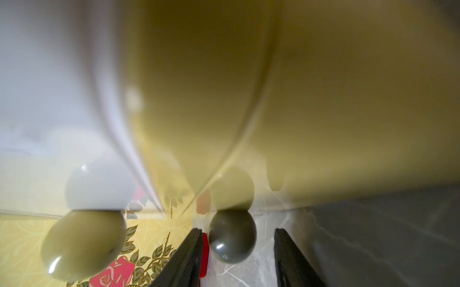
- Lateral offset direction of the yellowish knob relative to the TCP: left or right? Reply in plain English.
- Measured against the claw, the yellowish knob lies left.
